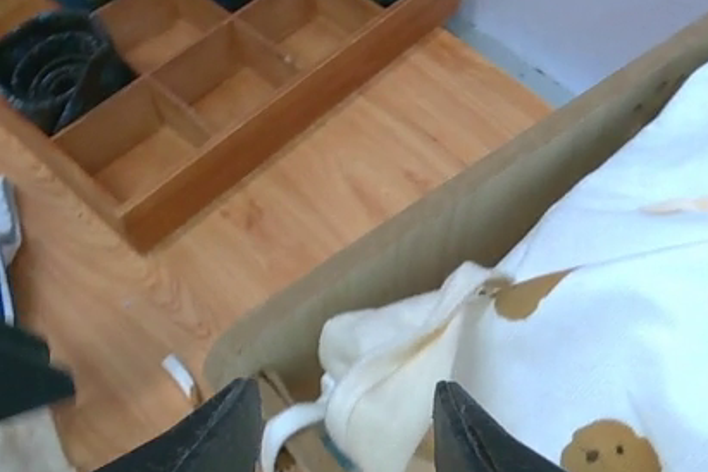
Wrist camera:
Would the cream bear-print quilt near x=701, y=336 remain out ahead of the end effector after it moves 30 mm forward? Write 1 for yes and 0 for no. 1
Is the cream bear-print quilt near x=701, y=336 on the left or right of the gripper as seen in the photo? For the cream bear-print quilt near x=701, y=336, it's right.
